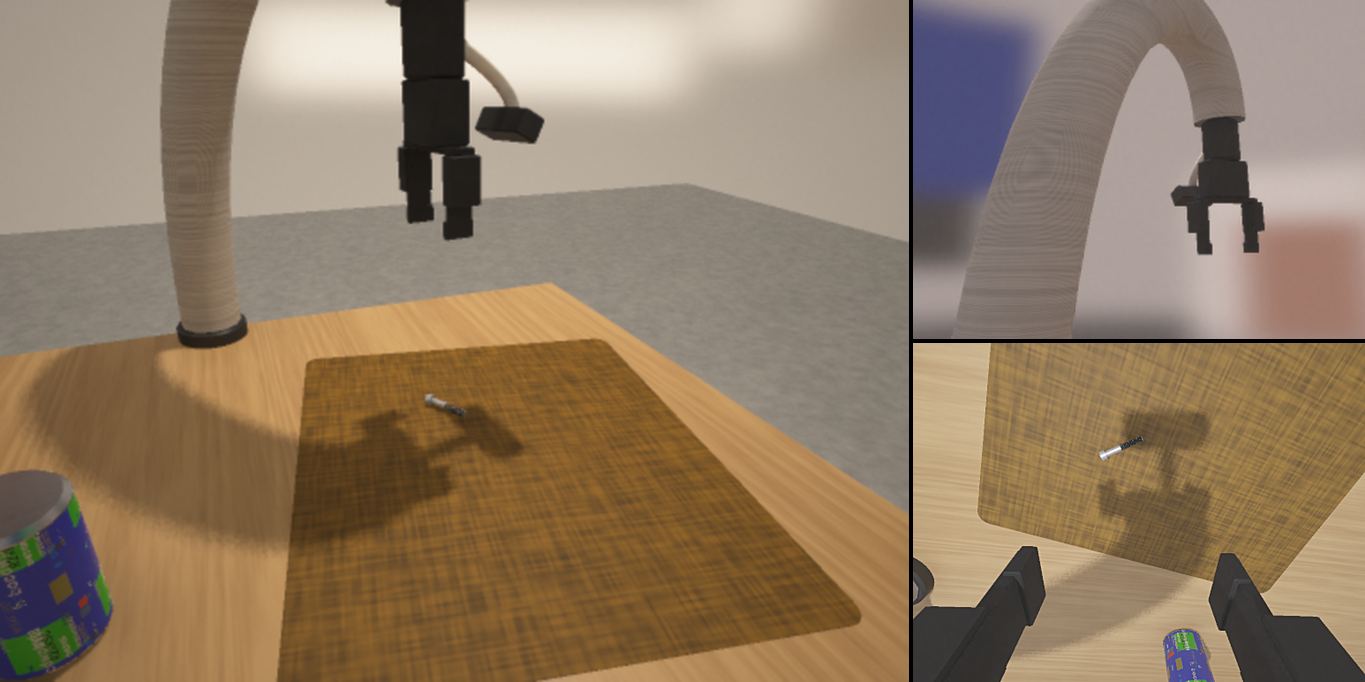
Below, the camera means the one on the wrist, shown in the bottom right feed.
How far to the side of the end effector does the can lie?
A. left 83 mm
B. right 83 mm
B. right 83 mm
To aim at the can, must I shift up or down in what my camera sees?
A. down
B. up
A. down
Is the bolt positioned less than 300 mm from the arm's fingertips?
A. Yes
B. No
A. Yes
